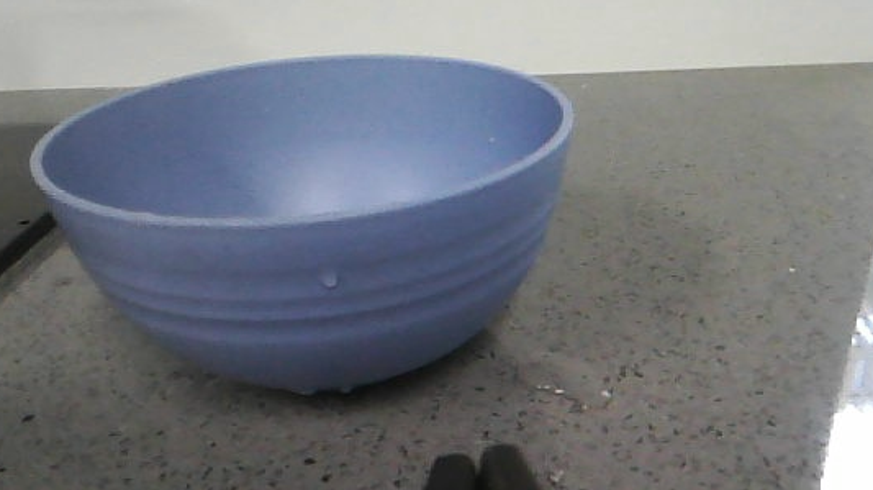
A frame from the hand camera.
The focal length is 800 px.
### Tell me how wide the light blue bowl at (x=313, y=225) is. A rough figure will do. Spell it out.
Twelve centimetres

